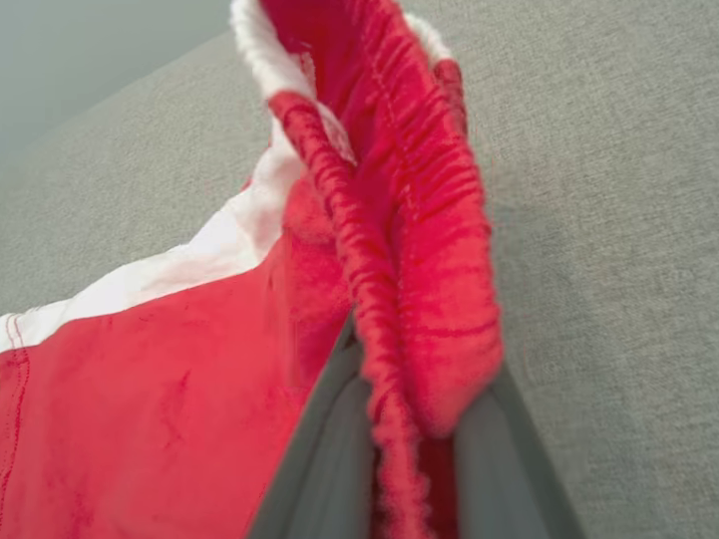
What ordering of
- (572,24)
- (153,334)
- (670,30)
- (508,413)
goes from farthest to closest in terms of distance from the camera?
(153,334) > (572,24) > (670,30) > (508,413)

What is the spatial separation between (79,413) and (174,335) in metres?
0.062

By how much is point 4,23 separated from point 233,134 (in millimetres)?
686

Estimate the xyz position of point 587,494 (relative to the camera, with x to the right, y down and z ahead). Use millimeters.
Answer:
(67, 66, 143)

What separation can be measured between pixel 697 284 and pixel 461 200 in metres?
0.109

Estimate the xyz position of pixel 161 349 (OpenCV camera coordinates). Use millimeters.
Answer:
(-87, 35, 225)

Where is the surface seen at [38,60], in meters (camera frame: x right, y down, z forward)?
(-0.510, -0.332, 0.779)

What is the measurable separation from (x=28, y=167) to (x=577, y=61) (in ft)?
1.450

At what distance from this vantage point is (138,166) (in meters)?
0.324

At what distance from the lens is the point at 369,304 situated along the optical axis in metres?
0.077

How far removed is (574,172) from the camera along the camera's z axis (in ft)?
0.576

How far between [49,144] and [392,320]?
1.519 feet

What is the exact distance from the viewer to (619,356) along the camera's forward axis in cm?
14.9

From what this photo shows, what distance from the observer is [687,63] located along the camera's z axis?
0.558 ft

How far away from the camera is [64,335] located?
0.870ft

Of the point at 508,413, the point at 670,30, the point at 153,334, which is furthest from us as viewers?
the point at 153,334

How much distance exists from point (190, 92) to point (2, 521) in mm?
265

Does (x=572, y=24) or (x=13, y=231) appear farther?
(x=13, y=231)

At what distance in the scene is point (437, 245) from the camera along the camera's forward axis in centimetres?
8.1

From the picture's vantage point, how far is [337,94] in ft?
0.316

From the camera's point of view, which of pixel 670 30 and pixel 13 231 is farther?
pixel 13 231

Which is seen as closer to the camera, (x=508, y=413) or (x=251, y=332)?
(x=508, y=413)

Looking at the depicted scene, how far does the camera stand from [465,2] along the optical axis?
0.240m
